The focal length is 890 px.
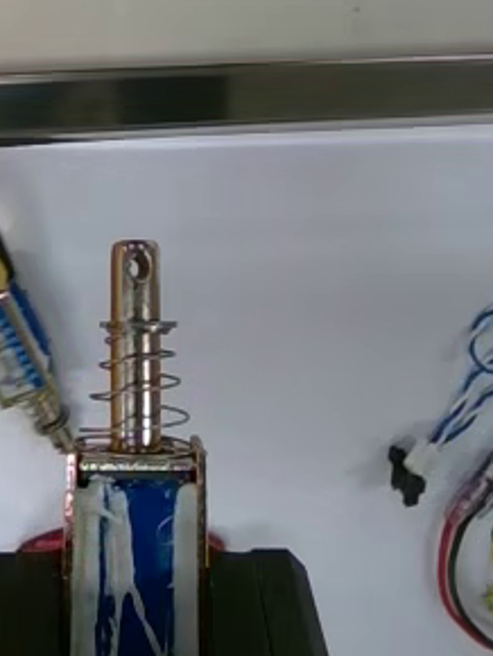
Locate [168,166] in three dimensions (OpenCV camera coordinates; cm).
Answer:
(-1.7, -3.6, 19.6)

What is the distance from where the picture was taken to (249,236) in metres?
0.21

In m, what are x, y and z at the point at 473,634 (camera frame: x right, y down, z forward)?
(0.064, 0.085, 0.283)

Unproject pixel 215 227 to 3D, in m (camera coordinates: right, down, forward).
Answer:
(-0.007, -0.023, 0.206)

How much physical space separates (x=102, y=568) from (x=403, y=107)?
0.357ft

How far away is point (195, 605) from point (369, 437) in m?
0.15

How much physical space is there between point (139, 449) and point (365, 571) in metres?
0.18

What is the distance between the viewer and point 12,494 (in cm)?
22.9

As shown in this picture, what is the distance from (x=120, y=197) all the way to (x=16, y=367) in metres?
0.04

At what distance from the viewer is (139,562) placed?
0.326 feet

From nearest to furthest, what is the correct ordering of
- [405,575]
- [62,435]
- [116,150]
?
[116,150], [62,435], [405,575]

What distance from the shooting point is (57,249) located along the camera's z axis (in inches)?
7.87

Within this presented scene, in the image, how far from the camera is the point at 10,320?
0.612ft

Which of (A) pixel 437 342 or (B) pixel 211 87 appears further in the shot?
(A) pixel 437 342

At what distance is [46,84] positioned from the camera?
0.15 meters

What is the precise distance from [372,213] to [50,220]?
75 millimetres

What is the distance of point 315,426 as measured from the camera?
0.783 ft

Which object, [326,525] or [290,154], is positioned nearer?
[290,154]

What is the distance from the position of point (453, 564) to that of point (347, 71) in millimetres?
157

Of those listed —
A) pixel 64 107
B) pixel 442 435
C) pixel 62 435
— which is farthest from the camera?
pixel 442 435

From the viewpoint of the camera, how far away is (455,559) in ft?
0.88

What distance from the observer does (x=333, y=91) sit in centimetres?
16.6

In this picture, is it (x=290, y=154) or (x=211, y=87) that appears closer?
(x=211, y=87)
